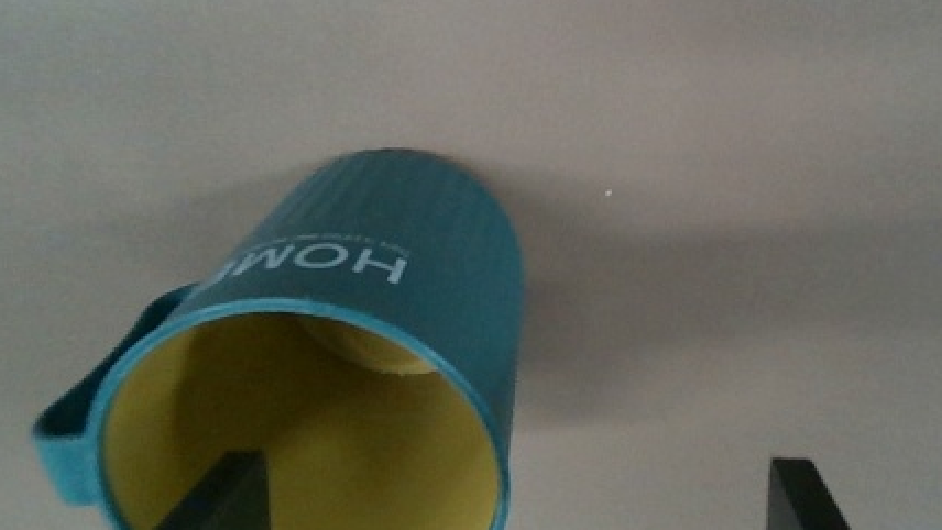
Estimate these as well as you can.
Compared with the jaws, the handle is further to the left in the image.
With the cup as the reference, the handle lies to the left in the picture.
